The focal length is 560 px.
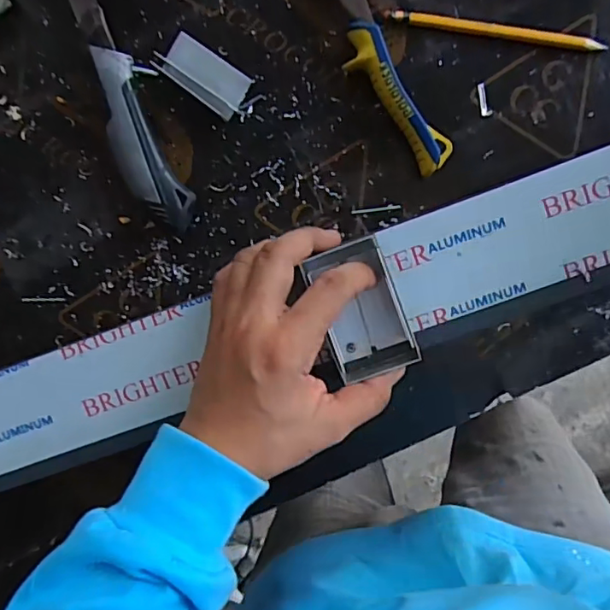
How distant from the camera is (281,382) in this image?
0.280 metres

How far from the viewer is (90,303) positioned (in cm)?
41.4

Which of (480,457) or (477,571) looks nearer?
(477,571)

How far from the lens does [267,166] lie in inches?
15.48

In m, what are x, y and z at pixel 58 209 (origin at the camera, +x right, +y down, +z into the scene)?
(-0.178, -0.069, 0.404)

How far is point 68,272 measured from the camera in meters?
0.411

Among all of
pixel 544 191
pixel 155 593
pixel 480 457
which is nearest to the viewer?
pixel 155 593

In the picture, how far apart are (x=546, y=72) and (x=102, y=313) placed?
13.96 inches

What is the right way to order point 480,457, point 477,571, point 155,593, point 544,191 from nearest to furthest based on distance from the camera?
1. point 155,593
2. point 544,191
3. point 477,571
4. point 480,457

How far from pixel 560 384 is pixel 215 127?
3.346 feet

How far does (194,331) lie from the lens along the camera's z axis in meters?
0.343

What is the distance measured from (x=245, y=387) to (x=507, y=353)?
0.686 feet

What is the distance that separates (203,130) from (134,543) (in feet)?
0.879

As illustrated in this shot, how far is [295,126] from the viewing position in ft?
1.277

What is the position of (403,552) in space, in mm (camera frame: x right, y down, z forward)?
(72, 180, 406)

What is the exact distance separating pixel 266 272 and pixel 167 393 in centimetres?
11.2

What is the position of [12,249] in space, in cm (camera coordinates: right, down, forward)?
(-21.5, -4.1, 41.1)

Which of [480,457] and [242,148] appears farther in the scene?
[480,457]

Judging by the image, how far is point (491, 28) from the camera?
371 mm

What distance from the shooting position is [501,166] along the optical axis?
0.384m

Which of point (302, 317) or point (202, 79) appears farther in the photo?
point (202, 79)

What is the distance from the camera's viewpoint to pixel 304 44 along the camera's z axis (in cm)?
38.2

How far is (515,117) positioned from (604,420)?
98.7 cm
